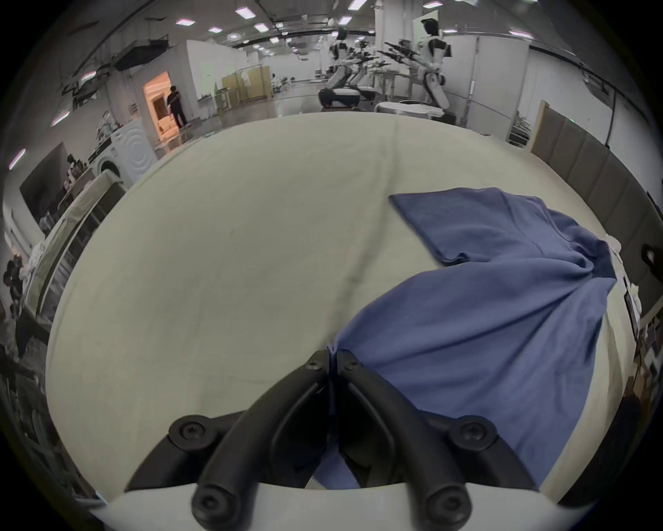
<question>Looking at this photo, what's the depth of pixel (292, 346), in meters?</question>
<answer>0.140</answer>
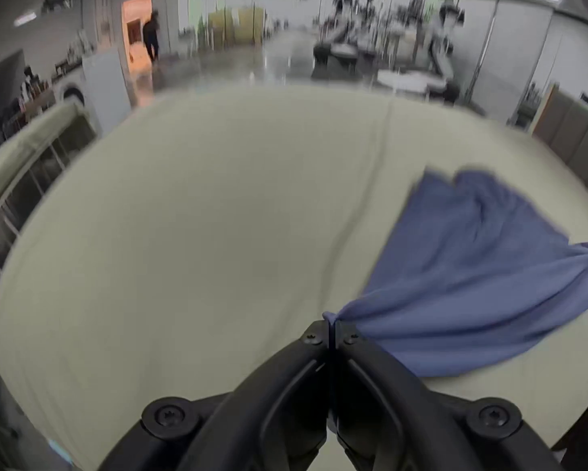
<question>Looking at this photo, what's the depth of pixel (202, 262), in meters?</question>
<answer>0.266</answer>
